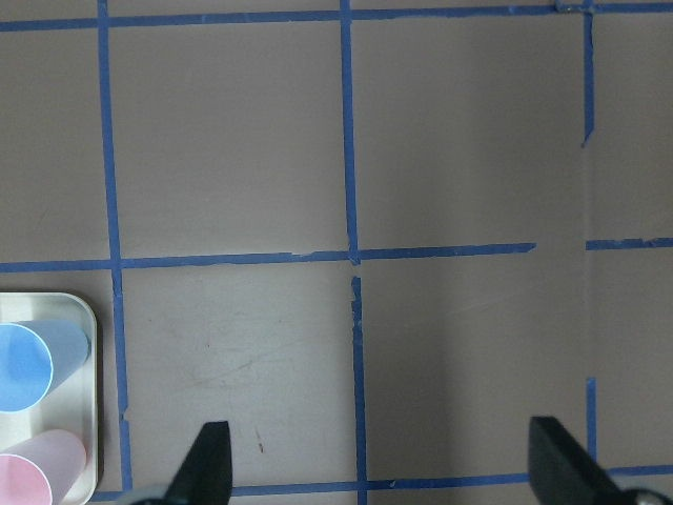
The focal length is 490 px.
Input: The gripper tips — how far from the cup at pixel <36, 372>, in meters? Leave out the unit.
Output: 0.446
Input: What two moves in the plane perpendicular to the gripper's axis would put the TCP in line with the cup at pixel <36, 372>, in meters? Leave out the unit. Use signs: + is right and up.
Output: [-0.310, -0.092]
